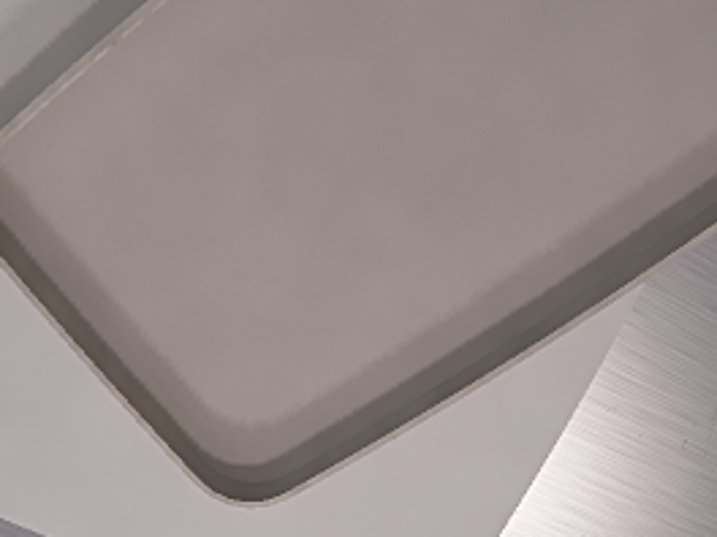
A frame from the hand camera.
[INFO] the tray at pixel x=411, y=117 observed depth: 290 millimeters
[INFO] pixel x=585, y=524 depth value: 356 millimeters
[INFO] pixel x=704, y=231 z distance from camera: 289 millimeters
[INFO] pixel x=85, y=286 distance from viewpoint: 314 millimeters
[INFO] camera depth of pixel x=623, y=101: 286 millimeters
